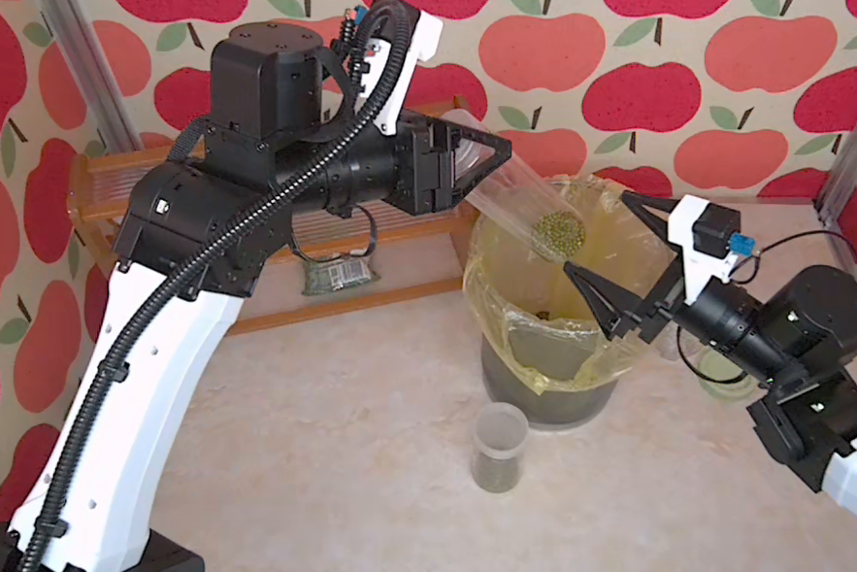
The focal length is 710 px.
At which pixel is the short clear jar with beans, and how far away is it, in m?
(500, 449), 0.822 m
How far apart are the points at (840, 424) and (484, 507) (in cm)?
47.0
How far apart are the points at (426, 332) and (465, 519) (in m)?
0.288
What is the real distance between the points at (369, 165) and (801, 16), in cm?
81.0
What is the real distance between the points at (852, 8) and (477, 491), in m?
0.846
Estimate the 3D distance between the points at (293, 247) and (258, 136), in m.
0.106
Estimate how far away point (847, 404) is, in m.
0.567
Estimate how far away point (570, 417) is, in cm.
95.2
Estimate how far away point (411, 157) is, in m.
0.497
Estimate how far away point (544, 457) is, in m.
0.938
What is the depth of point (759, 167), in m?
1.223
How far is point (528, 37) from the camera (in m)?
1.038
